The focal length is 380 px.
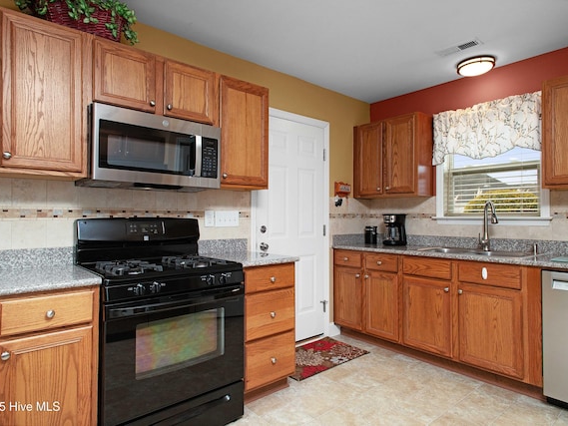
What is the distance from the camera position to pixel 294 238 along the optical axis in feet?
11.4

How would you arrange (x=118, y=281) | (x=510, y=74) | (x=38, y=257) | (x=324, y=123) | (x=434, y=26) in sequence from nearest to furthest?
(x=118, y=281) < (x=38, y=257) < (x=434, y=26) < (x=510, y=74) < (x=324, y=123)

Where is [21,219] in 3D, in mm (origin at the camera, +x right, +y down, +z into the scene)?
(-1446, 39, 2094)

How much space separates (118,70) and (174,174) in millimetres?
644

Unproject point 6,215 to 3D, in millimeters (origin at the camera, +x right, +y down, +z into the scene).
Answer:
(-1497, 16, 2052)

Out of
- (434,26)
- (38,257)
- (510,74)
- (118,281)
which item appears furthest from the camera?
(510,74)

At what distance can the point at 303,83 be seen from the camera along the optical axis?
355cm

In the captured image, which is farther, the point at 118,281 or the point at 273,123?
the point at 273,123

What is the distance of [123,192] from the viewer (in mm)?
2439

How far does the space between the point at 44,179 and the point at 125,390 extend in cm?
123

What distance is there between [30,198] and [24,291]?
76cm

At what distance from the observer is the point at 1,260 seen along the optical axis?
202cm

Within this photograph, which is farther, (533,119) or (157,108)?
(533,119)

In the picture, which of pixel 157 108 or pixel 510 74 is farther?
pixel 510 74

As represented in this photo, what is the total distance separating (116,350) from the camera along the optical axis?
1.78m

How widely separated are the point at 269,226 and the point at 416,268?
1.27 meters

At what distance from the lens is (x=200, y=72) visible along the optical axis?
2.44m

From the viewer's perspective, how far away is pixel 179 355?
6.54 ft

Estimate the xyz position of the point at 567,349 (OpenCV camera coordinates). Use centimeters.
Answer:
(172, 83, 226)

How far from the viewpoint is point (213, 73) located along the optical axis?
8.21 ft

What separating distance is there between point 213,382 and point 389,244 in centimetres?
224

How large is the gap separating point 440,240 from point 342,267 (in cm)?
95

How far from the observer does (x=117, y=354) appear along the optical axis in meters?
1.78
